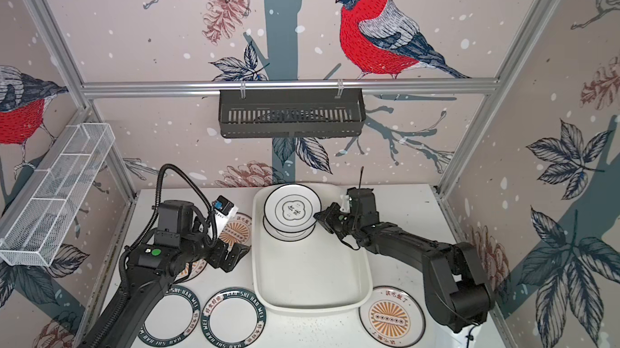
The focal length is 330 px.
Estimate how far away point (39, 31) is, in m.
0.805
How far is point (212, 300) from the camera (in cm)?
93.9
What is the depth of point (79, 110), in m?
0.960
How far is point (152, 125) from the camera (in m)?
1.070
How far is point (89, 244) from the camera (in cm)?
100.9
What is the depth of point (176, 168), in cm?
65.1
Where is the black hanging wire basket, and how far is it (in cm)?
(242, 114), 95.6 cm
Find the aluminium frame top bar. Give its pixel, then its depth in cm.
(449, 86), 94.0 cm
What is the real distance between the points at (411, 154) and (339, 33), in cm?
50.1
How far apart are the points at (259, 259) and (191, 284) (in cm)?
21.9
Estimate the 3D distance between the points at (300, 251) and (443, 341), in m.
0.528
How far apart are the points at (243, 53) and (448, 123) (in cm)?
68.0
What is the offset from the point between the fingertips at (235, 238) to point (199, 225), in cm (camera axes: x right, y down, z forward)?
-7.0, -3.3, -7.5
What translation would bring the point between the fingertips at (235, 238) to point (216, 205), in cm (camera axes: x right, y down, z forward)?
-2.4, -7.5, -12.7
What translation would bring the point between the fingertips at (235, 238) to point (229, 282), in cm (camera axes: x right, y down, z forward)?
-3.7, 14.6, 19.0
